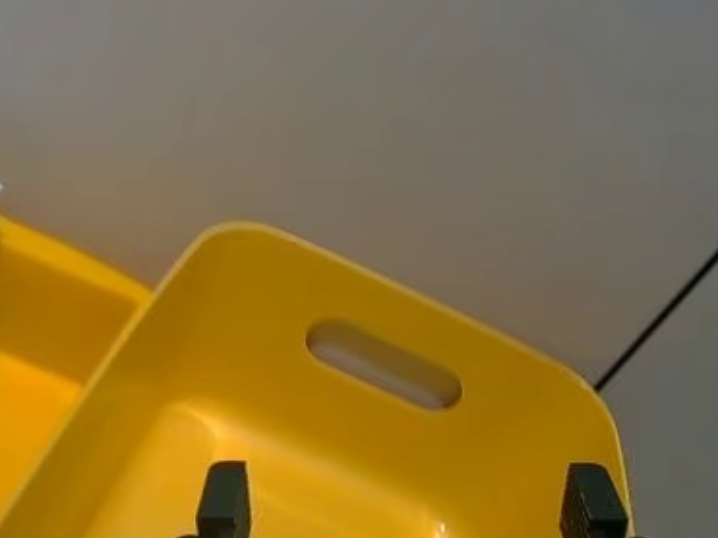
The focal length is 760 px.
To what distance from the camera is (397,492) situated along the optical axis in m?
0.400

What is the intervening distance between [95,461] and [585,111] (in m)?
0.230

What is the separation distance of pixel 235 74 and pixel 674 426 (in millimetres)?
259

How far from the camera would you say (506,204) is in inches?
12.44

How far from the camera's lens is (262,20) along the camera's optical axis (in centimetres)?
29.3

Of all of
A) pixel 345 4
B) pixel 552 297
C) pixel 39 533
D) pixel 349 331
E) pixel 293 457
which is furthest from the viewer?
pixel 293 457

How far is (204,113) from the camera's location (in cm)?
31.8

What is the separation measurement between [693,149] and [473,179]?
0.084 m

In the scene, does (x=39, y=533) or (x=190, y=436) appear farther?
(x=190, y=436)

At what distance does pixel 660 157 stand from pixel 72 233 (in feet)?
0.856

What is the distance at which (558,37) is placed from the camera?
0.908ft

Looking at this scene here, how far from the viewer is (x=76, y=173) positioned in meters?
0.344

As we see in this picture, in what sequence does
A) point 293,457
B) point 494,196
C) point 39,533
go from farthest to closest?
point 293,457 > point 494,196 > point 39,533

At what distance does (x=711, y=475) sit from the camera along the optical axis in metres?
0.374

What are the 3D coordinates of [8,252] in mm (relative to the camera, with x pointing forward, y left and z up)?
(336, 154, 7)

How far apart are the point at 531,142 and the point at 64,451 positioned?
0.202 m

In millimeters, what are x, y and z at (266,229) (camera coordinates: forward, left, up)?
(337, 41, 17)

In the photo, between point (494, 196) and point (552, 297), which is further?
point (552, 297)

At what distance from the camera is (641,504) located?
394 millimetres

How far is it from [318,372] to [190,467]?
7.8 centimetres

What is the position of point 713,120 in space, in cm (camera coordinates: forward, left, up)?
(28.3, -13.0, 5.4)

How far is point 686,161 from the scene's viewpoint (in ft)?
0.961

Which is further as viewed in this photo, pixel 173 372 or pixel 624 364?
pixel 173 372
